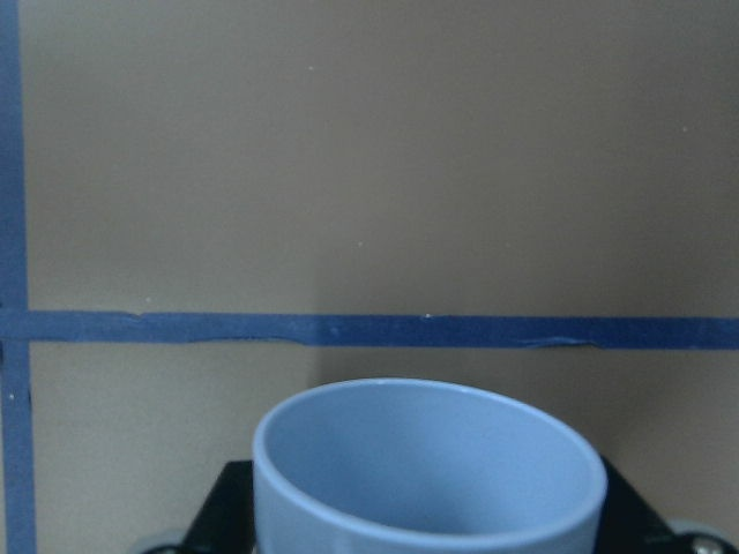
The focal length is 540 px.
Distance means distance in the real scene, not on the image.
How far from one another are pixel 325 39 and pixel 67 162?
0.288 ft

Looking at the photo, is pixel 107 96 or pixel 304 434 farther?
pixel 107 96

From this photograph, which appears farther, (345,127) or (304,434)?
(345,127)

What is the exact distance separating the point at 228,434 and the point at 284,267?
5.6 cm

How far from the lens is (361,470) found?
5.62 inches

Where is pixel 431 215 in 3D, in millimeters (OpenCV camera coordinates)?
(18, -19, 164)

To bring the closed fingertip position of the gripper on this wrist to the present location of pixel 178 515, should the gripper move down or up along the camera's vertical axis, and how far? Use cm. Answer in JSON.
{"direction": "down", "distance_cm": 1.9}

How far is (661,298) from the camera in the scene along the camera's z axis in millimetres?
164

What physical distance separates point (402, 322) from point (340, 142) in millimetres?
58

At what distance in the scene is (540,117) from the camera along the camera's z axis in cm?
16.1

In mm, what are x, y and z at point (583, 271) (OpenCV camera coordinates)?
(65, -2, 164)

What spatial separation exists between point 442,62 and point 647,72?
6.1cm

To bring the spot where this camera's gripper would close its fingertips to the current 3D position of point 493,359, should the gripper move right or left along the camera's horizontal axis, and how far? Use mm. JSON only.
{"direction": "right", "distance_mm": 26}

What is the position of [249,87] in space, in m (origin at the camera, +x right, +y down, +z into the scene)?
(-0.037, -0.058, 0.163)

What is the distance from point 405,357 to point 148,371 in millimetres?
81

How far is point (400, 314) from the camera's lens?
0.544 ft

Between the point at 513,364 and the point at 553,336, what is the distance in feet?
0.05

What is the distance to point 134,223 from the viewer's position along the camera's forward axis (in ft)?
0.55

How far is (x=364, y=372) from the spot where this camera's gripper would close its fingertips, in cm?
3.2

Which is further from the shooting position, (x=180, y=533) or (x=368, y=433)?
(x=180, y=533)

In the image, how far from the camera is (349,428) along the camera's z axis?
145mm

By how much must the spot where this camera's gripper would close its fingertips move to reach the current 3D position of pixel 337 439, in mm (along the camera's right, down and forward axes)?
(-21, -15, -18)

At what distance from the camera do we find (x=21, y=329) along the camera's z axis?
0.558 feet

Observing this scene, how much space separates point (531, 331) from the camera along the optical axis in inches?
6.48

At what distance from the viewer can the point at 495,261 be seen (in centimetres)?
16.5
